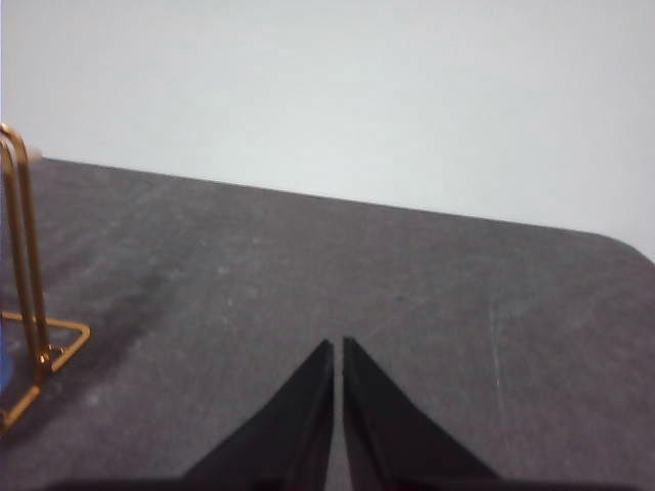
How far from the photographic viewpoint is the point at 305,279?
1.597 ft

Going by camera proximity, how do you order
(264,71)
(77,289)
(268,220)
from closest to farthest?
(77,289) < (268,220) < (264,71)

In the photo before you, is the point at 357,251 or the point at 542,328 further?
the point at 357,251

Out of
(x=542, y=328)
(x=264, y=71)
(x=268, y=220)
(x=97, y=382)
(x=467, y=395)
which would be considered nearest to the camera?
(x=97, y=382)

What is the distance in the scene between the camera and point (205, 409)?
31.2 cm

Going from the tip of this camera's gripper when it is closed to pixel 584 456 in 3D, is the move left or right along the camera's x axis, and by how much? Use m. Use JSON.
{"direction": "right", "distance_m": 0.170}

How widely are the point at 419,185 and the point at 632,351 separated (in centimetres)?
36.9

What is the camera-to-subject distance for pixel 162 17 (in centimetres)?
64.0

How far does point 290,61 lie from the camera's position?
0.655 m

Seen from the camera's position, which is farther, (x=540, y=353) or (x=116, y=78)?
(x=116, y=78)

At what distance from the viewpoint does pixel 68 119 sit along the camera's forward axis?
703mm

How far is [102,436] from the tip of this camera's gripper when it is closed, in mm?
231

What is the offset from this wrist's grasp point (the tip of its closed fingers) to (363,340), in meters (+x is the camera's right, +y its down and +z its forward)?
(0.024, 0.055, 0.283)

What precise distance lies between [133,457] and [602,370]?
38.2 cm

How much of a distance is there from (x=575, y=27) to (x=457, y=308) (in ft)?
1.411

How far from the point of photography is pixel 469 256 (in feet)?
1.961

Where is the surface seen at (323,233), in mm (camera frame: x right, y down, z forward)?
(-15, -14, 603)

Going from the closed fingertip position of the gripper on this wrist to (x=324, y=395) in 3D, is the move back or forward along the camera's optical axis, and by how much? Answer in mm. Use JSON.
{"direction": "back", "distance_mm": 25}

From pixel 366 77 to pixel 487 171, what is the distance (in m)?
0.231

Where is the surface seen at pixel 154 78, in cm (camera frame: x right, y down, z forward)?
(-26.3, -24.1, 67.3)

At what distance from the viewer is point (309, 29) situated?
63.7cm

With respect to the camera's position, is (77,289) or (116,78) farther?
(116,78)

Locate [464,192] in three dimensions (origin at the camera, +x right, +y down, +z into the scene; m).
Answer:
(0.200, -0.080, 0.720)

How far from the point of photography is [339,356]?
381mm

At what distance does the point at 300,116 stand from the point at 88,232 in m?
0.330

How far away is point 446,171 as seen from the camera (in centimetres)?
70.7

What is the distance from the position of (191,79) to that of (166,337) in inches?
17.24
